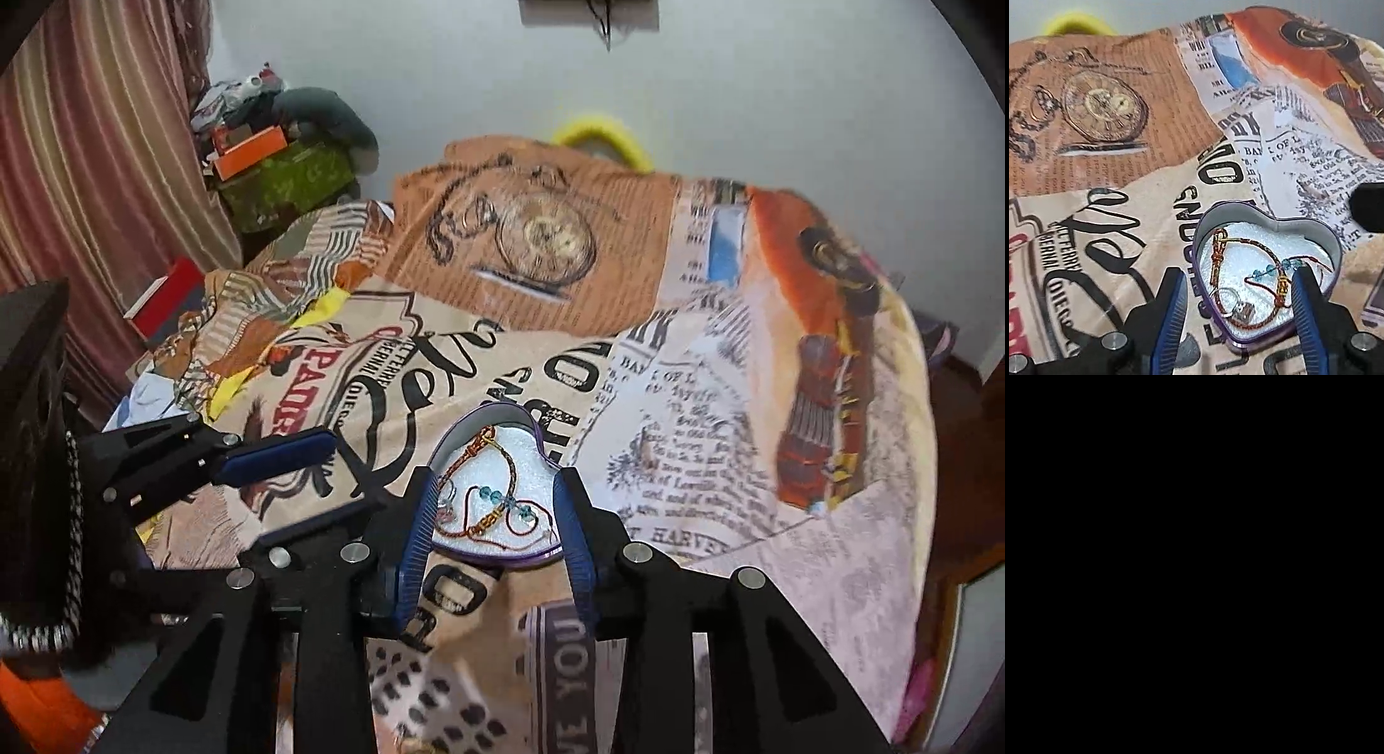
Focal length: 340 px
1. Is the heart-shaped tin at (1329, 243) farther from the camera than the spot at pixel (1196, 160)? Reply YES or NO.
NO.
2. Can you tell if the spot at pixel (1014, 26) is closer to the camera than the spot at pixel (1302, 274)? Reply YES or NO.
NO.
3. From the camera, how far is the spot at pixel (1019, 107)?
404 millimetres.
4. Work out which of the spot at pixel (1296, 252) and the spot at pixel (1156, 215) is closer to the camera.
The spot at pixel (1296, 252).
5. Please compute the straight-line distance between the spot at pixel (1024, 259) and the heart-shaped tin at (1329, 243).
232 millimetres.
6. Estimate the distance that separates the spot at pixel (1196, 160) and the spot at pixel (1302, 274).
301 millimetres.
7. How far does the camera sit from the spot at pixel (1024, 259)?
244 millimetres.
